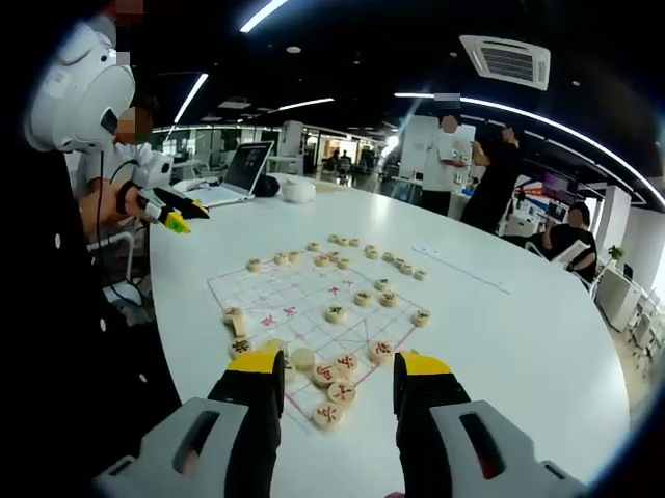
Camera-to-thin gridded chessboard seen at (300,311) range (mm)? Write numbers in words.
Two hundred ninety-four millimetres
Between the point at (374,329) and the thin gridded chessboard seen at (300,311), what's the distance (mm)? Write numbers in words.
One hundred four millimetres
Please give distance of the point at (347,436) from the point at (176,361). I need it in mm. Write numbers in words.
One hundred ninety-six millimetres
Estimate the camera's range to the point at (176,361). I need it in mm. Write numbers in words.
One hundred seventy-one millimetres
How far is the point at (325,424) from the point at (418,382) (mm)? Write numbers in words.
One hundred twenty-five millimetres
